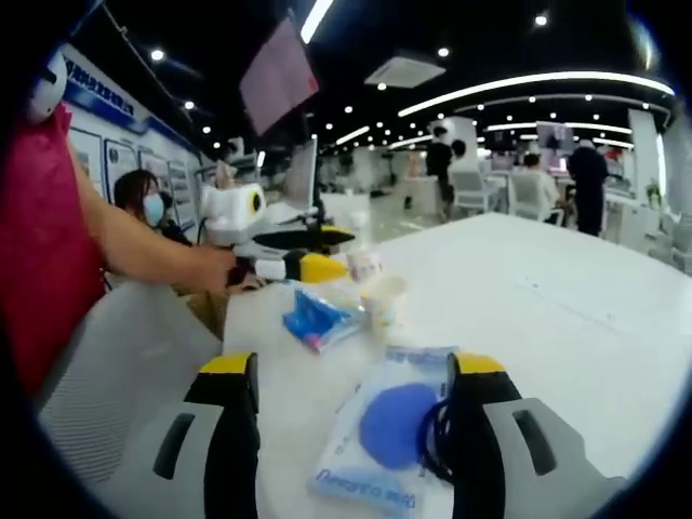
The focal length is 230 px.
**Question:** Edge to edge, how wide is the paper cup @ (383, 291) (cm)? Tell me briefly.
**Answer:** It's about 5.2 centimeters across.

**Question:** Of the paper cup @ (383, 291) and the face mask @ (155, 216), which one is farther from the camera? Tell me briefly.
**Answer:** The face mask.

**Question:** How long is the paper cup @ (383, 291) from one end to the other (cm)? Tell me briefly.
**Answer:** About 8.5 centimeters.

